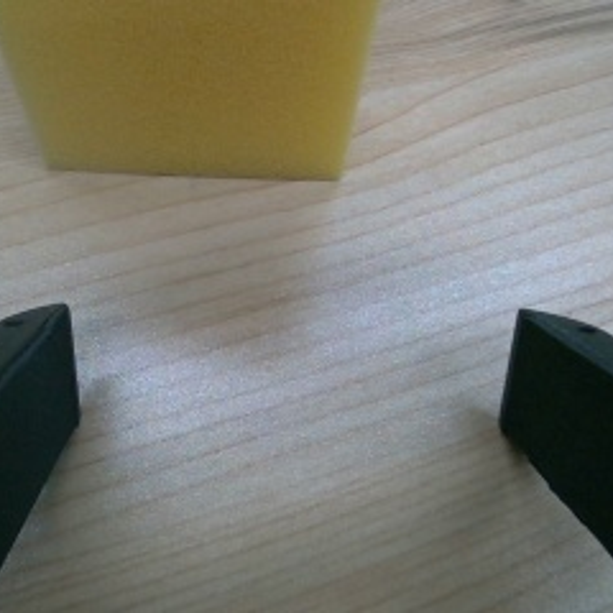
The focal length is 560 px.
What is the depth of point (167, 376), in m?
0.107
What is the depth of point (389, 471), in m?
0.100
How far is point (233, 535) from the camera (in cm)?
9.4
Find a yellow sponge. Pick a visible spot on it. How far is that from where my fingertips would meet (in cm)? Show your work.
Where the fingertips would meet: pixel (285, 343), depth: about 11.4 cm
Yellow sponge: pixel (172, 85), depth: about 10.8 cm
Forward = object depth - fingertip depth = 10.8 - 11.4 = -0.6 cm
Right of the fingertips: about -2.2 cm
Down from the fingertips: about -5.0 cm
Distance = sqrt(forward^2 + right^2 + down^2) = sqrt((-0.6)^2 + (-2.2)^2 + (-5.0)^2) = 5.5 cm
